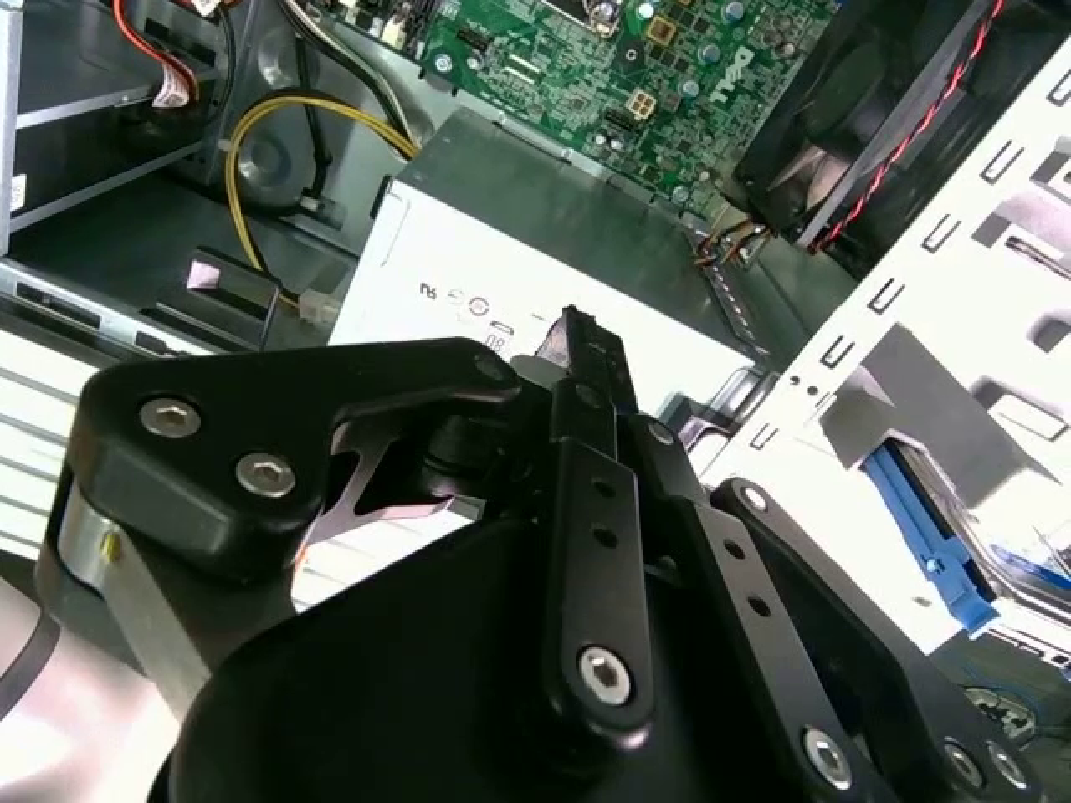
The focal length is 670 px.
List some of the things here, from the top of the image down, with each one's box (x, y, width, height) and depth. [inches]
- green circuit board: [420, 0, 417, 216], 12.1 in
- black cooling fan: [735, 0, 336, 276], 7.6 in
- yellow cable: [224, 94, 194, 179], 11.2 in
- white plastic connector: [300, 289, 41, 41], 11.5 in
- blue drive bracket: [862, 445, 137, 191], 12.4 in

